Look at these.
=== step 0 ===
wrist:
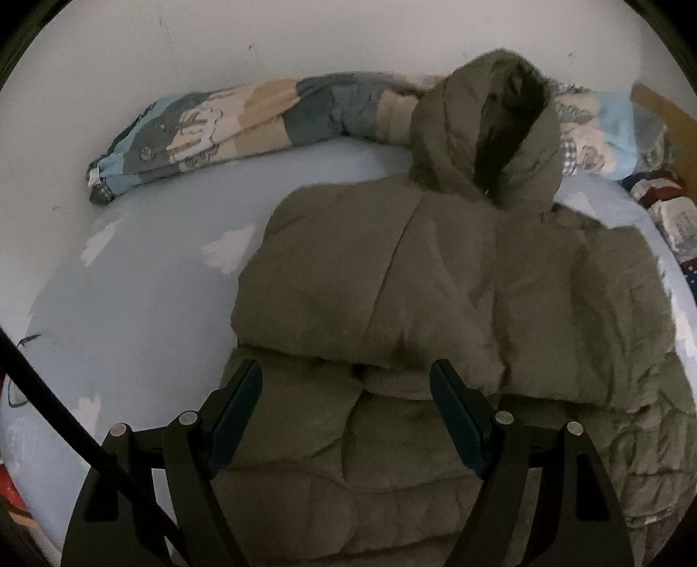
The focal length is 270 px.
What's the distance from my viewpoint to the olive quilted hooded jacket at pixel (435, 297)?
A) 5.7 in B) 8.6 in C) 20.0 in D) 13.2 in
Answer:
A)
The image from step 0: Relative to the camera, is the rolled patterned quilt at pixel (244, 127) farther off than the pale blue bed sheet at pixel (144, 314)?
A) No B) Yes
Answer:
B)
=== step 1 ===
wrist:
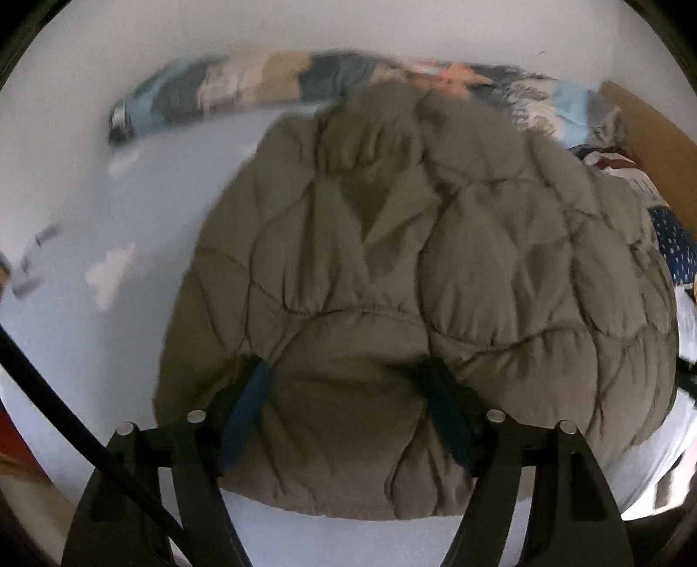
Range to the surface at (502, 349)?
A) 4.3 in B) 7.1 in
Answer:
A)
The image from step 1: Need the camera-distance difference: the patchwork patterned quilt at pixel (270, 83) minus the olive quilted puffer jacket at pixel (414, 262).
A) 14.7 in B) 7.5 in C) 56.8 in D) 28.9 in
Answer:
A)
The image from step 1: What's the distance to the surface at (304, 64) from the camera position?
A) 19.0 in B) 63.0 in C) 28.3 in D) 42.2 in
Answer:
A)
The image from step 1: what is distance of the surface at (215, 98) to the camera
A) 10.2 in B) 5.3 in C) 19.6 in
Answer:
C)
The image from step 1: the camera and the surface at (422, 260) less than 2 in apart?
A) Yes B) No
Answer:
B)
